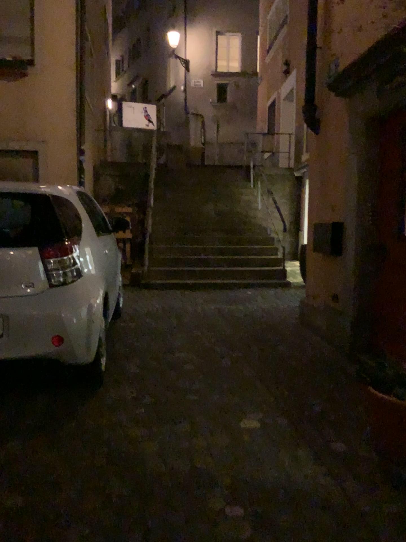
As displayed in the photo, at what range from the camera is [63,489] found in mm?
2104

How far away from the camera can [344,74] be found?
7.59ft

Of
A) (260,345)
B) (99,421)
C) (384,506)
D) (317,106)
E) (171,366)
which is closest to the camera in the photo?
(384,506)

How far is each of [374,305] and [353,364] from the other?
54 centimetres

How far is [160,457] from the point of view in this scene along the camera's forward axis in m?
2.36

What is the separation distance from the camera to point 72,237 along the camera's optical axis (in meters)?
3.10

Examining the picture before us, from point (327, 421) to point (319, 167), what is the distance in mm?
2649

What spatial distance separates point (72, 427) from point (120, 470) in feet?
1.80

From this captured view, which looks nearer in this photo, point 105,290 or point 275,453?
point 275,453

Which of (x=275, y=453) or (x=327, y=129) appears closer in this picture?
(x=275, y=453)

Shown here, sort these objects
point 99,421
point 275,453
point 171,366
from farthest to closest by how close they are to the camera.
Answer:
point 171,366 → point 99,421 → point 275,453

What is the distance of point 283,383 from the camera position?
3281 millimetres

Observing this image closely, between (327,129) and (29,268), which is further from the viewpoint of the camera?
(327,129)

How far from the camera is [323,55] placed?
4270 millimetres

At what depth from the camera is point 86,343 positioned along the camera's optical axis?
289 cm

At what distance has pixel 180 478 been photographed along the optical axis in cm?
218

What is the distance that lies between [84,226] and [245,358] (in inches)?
67.0

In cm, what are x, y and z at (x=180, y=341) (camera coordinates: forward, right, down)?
(428, -21, 72)

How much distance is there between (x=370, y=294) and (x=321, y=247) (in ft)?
2.62

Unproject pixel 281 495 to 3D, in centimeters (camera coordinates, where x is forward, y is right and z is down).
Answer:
(205, 36, 105)

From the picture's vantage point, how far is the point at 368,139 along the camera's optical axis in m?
3.74

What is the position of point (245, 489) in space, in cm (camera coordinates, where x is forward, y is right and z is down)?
(210, 20, 104)

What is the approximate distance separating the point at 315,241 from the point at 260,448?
264 centimetres
